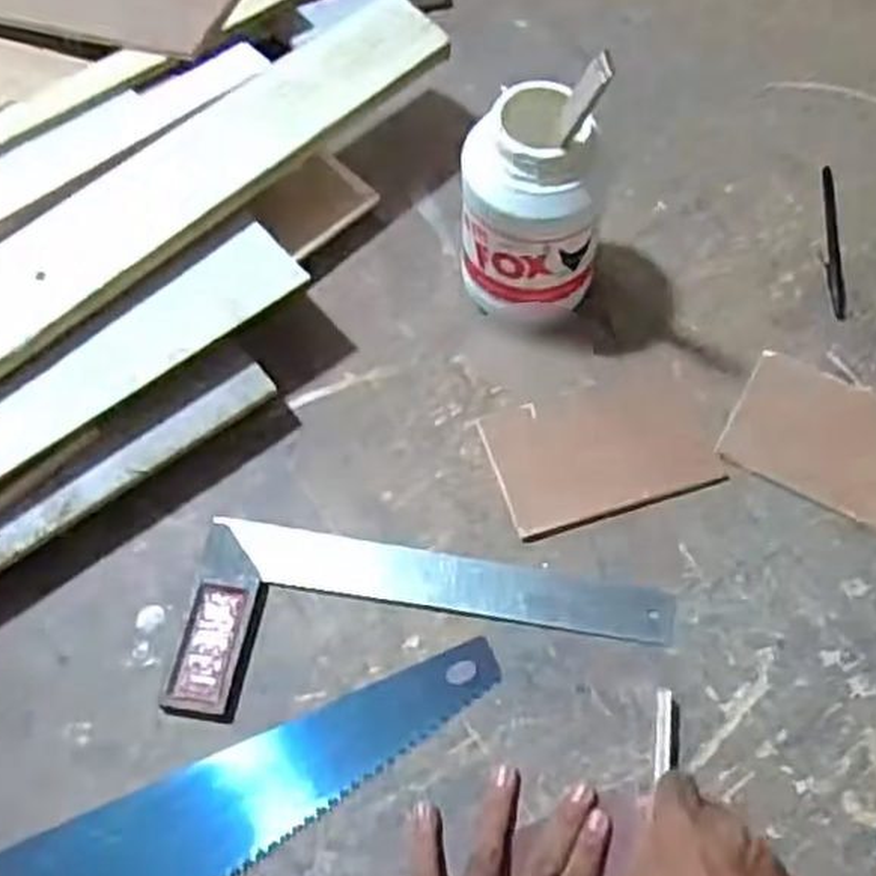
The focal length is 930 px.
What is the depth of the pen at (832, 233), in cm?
73.7
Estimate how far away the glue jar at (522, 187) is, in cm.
63.1
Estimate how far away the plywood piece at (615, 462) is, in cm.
64.9
